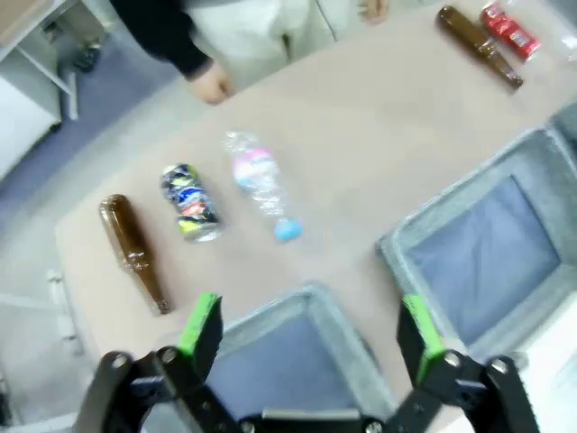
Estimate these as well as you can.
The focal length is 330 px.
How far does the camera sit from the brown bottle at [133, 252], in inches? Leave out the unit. 17.1
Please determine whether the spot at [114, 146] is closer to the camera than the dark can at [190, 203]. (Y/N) N
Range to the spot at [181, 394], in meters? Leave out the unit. 0.081
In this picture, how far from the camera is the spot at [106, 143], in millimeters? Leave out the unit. 1566
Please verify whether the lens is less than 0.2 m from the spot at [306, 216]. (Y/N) N
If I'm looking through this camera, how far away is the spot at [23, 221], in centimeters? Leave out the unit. 156.3
